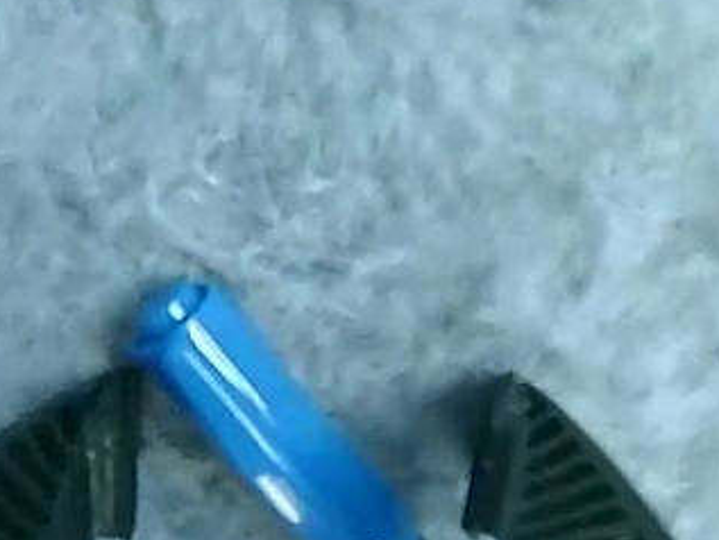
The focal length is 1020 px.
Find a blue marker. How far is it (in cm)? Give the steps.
Pixel: (198, 343)
Opposite edges: (286, 518), (358, 452)
Size in pixels = sqrt((358 - 286)^2 + (518 - 452)^2) = 98 px
Actual size ≈ 1.1 cm
Distance from the camera = focal length * actual size / size in pixels = 1020 * 1.1 / 98 = 11.4 cm
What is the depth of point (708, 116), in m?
0.114
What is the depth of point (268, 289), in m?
0.115
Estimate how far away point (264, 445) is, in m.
0.108
